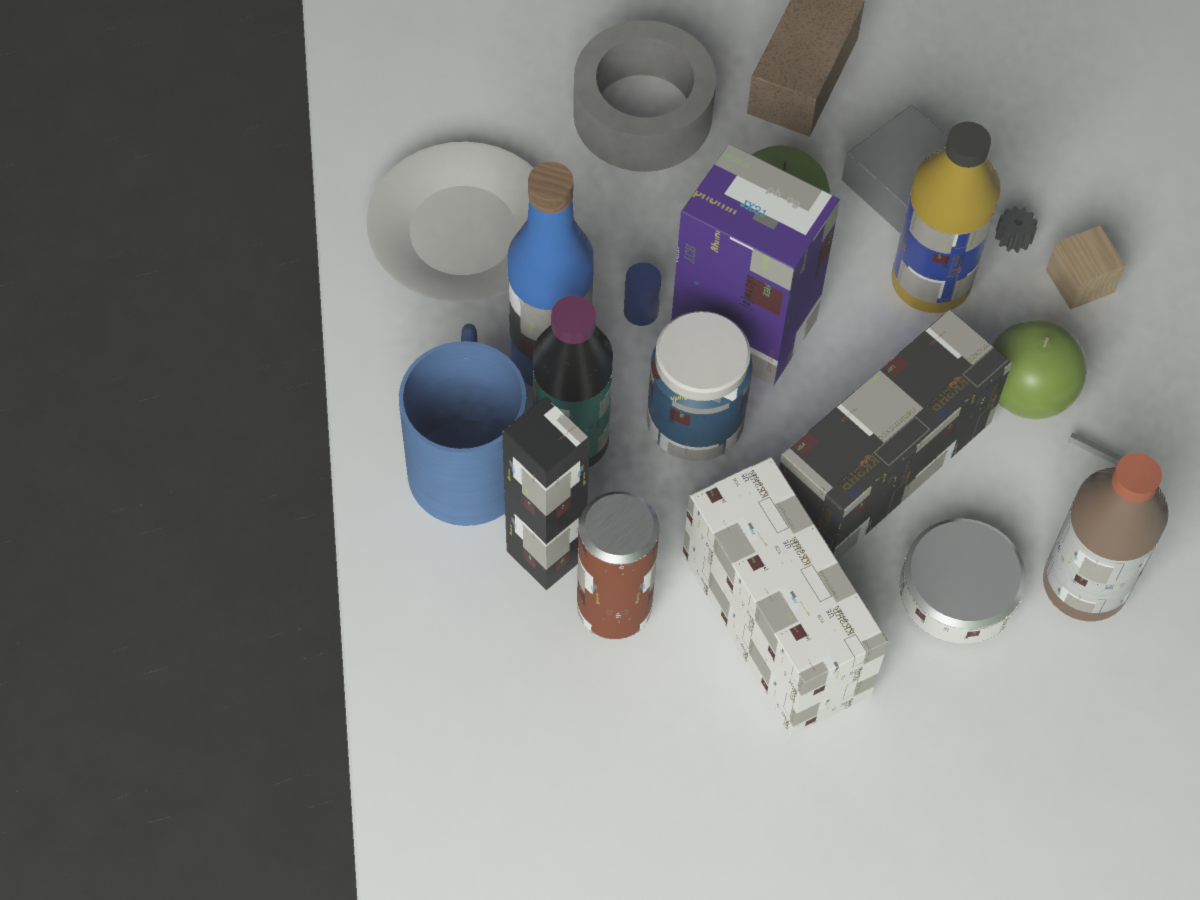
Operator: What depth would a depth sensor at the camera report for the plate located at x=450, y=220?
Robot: I'd say 1.81 m.
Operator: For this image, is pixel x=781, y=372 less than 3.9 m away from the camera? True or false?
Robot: True
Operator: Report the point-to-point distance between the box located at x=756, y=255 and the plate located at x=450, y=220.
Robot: It comes to 0.30 m.
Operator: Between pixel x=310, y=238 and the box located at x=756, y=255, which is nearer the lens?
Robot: It looks like the box located at x=756, y=255 is nearer.
